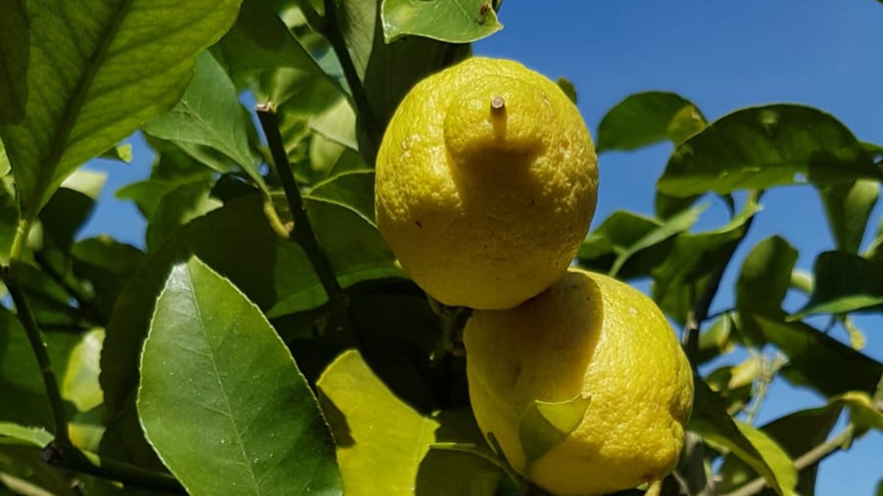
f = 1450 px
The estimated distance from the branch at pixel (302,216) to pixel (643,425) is 140 mm.
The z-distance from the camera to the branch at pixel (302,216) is 487 mm.
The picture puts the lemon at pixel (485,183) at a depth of 396 mm.
